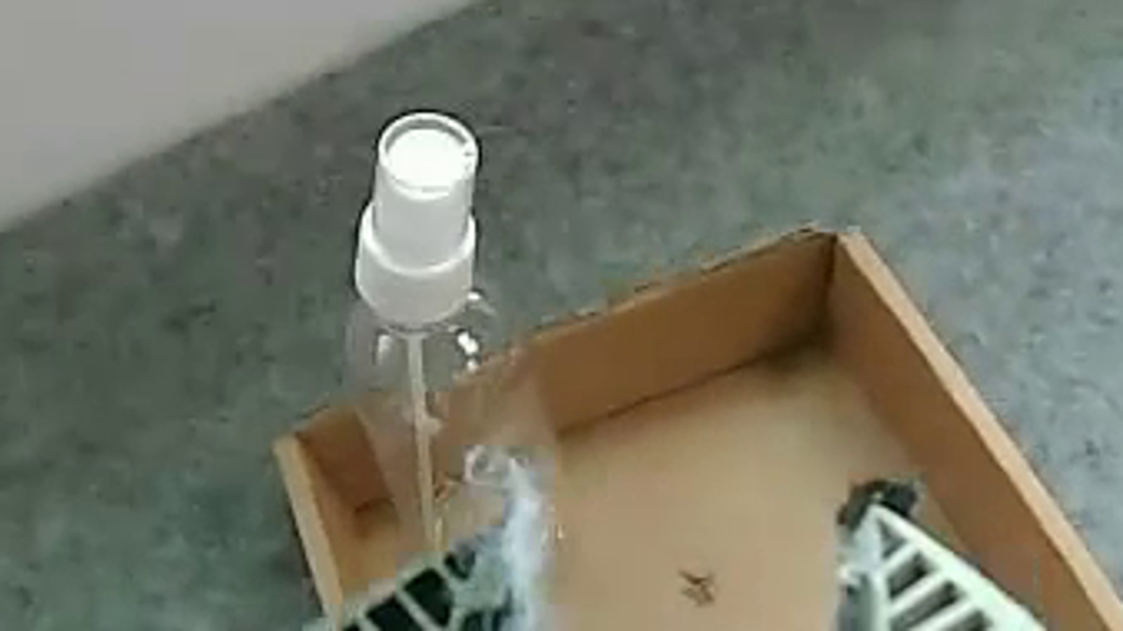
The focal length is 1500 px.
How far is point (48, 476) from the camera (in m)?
0.408
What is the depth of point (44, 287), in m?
0.451
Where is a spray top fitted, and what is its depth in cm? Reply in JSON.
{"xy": [416, 220], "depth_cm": 27.0}
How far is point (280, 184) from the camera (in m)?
0.467
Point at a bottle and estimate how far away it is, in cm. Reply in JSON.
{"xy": [440, 373], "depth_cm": 30.6}
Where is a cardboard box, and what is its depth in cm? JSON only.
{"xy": [729, 396], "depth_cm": 39.6}
